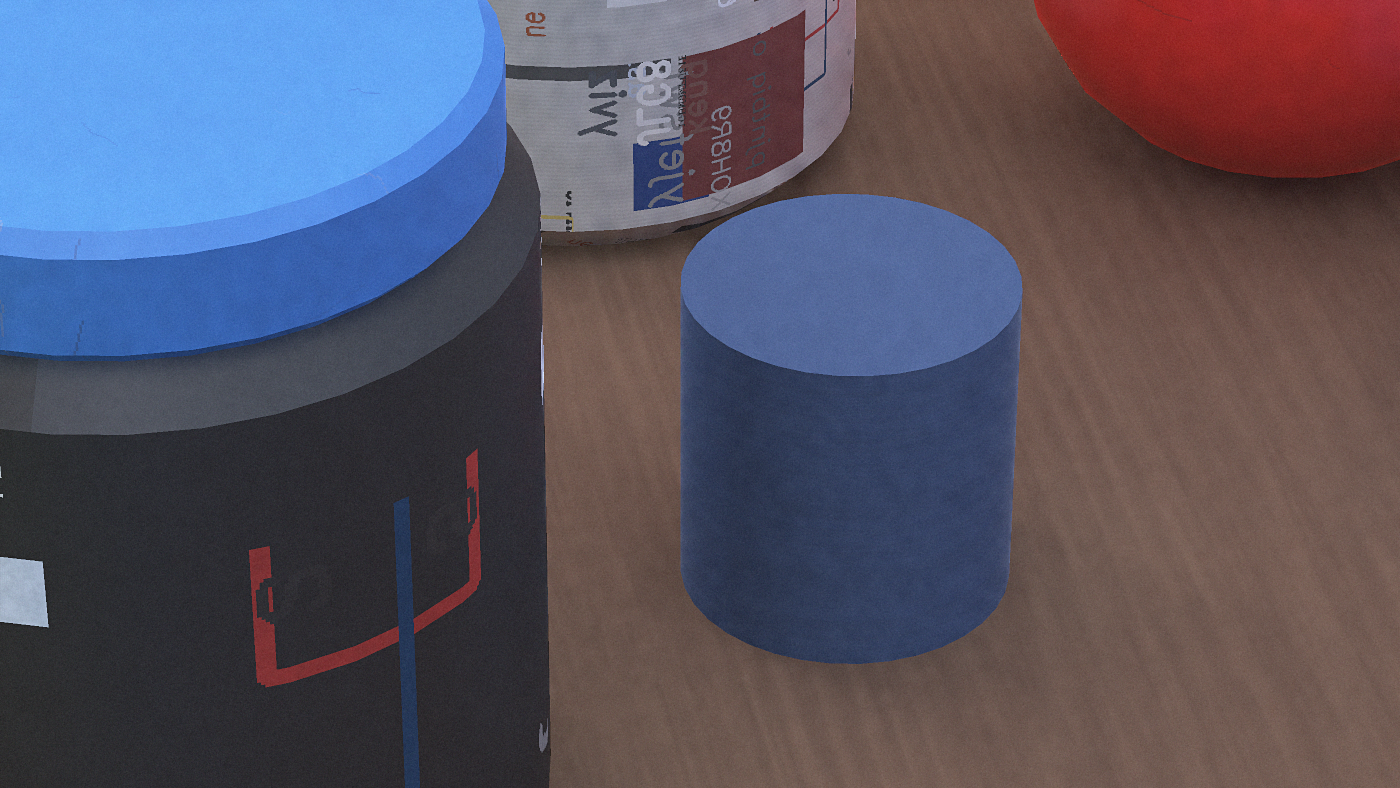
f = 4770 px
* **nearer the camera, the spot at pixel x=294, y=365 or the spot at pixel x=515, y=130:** The spot at pixel x=294, y=365.
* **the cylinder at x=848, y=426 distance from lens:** 55.1 centimeters.
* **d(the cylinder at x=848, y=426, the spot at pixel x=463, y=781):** 6.9 centimeters.
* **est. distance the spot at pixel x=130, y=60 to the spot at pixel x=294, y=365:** 4.0 centimeters.
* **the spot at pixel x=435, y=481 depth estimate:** 48.7 centimeters.
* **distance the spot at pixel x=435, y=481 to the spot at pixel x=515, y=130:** 15.1 centimeters.
